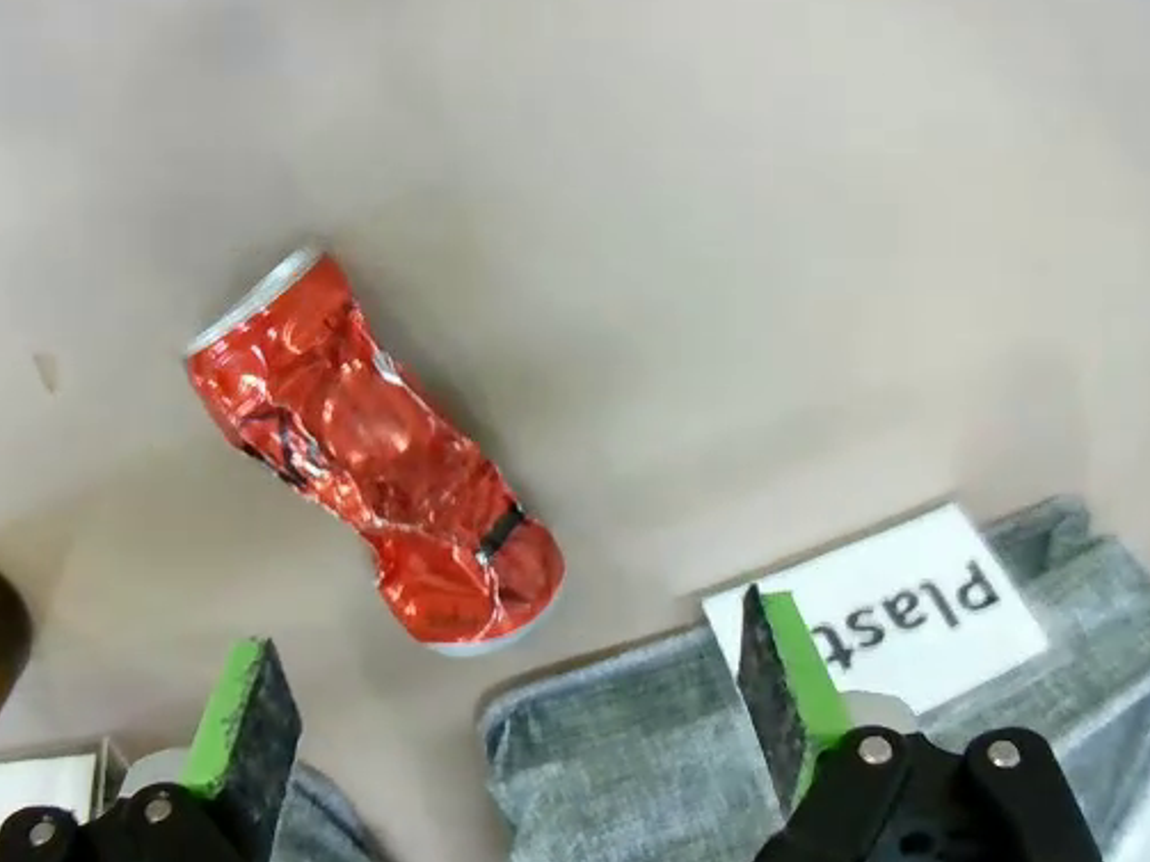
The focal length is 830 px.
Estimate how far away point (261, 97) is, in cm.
21.9
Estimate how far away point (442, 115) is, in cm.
22.6
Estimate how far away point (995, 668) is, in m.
0.231
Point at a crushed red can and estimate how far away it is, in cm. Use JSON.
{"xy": [293, 376], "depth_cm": 20.2}
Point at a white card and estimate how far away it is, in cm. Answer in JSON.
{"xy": [915, 611], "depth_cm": 25.8}
